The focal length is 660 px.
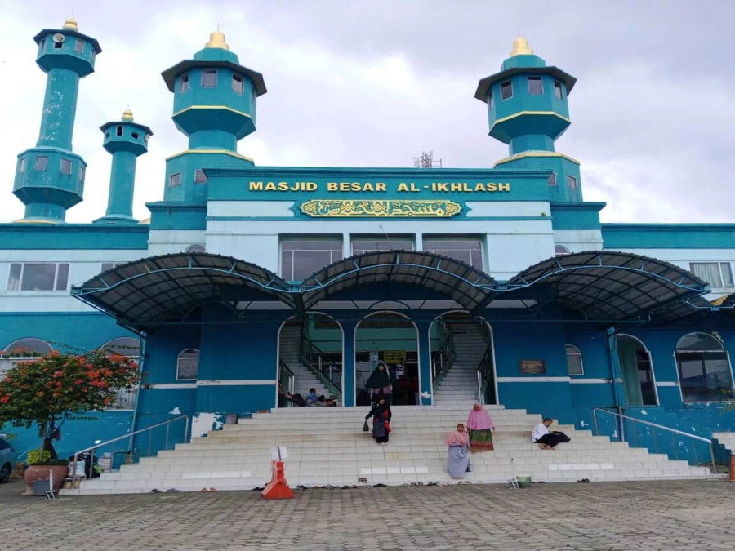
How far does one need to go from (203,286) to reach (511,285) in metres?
8.39

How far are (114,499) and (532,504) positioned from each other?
7760 millimetres

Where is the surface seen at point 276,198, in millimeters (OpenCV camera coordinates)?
(-2869, -2425, 20850)

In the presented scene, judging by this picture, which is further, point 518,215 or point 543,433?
point 518,215

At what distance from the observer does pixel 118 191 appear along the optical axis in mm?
35021

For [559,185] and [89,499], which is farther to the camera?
[559,185]

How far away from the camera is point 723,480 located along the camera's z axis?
1357 cm

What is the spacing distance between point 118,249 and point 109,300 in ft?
20.6

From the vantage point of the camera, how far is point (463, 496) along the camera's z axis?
1144cm

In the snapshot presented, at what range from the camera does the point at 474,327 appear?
73.8 feet

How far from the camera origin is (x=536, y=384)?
19.1m

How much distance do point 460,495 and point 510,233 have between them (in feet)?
35.7

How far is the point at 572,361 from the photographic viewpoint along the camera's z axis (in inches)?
801

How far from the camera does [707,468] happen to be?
15.0 metres

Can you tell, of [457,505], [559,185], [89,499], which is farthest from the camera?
[559,185]

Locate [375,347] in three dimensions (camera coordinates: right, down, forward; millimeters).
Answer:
(288, 2608, 23846)

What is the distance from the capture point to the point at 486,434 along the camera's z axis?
14860 mm

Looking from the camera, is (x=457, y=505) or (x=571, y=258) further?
(x=571, y=258)

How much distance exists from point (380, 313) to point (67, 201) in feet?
52.5

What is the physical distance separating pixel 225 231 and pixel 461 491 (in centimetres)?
1155

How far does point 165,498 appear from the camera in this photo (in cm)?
1245

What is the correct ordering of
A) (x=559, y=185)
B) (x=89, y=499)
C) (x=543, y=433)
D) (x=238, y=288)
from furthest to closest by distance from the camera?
(x=559, y=185) > (x=238, y=288) > (x=543, y=433) > (x=89, y=499)

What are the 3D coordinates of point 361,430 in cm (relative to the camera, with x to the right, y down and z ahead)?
(-15, 390, 1654)
